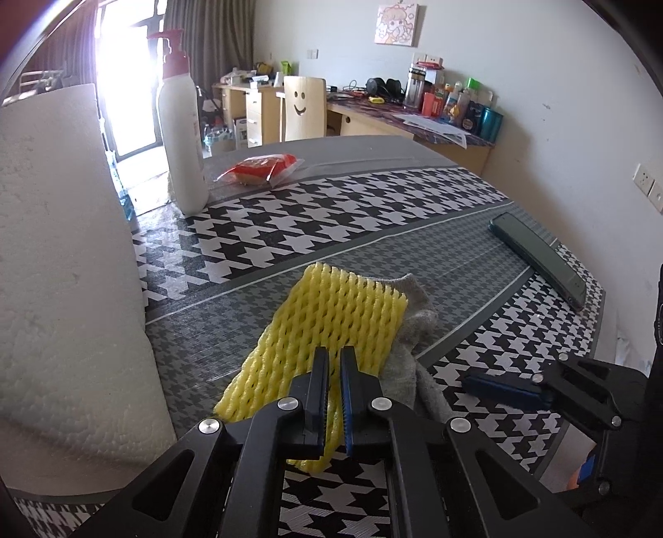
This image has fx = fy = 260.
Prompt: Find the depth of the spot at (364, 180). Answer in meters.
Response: Approximately 0.302m.

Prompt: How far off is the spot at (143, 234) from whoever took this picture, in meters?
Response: Approximately 0.202m.

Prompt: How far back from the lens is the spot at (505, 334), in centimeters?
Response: Approximately 16.9cm.

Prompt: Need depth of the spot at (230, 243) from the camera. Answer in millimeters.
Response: Approximately 203mm.

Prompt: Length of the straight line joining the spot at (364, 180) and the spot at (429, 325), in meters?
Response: Approximately 0.220m.

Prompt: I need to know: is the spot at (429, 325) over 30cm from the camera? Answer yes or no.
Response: No.

